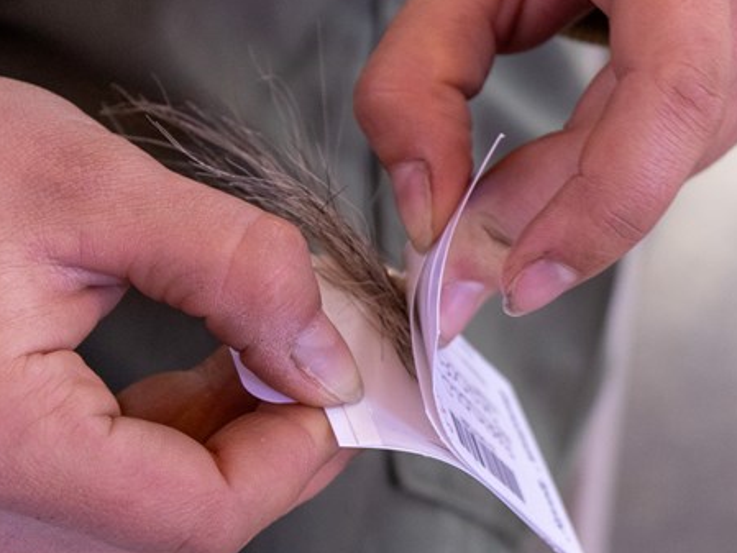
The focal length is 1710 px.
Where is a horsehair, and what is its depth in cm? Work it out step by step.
Position in the image: (278, 196)
Opposite edges: (120, 91), (409, 327)
Span in pixels = √((409 − 120)² + (327 − 91)²) = 373 px
Actual span ≈ 6.5 cm
Distance from the camera = focal length × actual span / span in pixels = 1710 × 6.5 / 373 = 29.8 cm
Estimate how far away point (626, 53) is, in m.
0.284
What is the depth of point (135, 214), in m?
0.248
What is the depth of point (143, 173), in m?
0.251
